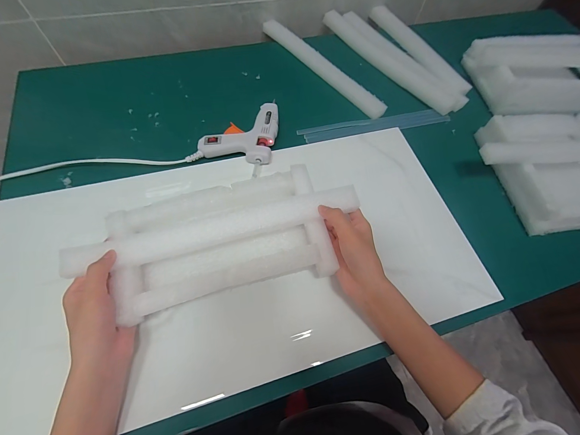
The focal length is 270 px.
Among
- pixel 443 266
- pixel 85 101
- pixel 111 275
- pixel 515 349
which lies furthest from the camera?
pixel 515 349

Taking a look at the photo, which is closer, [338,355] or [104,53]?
[338,355]

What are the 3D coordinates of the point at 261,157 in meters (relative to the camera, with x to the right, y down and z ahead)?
(-0.041, -0.087, 0.394)

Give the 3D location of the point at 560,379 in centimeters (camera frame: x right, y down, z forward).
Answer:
(98.0, 58.6, 98.3)

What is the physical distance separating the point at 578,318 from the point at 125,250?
1.241m

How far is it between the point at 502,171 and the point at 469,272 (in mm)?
191

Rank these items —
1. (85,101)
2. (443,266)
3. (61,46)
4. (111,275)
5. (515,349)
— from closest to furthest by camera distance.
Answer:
(111,275) → (443,266) → (85,101) → (61,46) → (515,349)

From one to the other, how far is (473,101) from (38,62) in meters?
0.822

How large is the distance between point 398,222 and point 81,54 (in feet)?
2.164

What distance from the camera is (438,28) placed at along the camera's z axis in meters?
0.668

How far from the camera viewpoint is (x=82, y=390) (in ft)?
0.744

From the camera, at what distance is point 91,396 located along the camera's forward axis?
23.0 cm

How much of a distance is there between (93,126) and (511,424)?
0.647m

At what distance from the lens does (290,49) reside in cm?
53.8

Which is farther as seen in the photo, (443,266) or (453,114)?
(453,114)

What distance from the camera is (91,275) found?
253 millimetres

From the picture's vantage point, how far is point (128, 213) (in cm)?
31.0

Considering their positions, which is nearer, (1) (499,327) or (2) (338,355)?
(2) (338,355)

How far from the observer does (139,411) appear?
0.272m

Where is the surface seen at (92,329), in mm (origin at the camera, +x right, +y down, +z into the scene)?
(-172, 98, 237)

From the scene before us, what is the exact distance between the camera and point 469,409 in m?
0.269

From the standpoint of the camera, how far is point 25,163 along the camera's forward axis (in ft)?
1.287

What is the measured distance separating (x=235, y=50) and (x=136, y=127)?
0.248 m
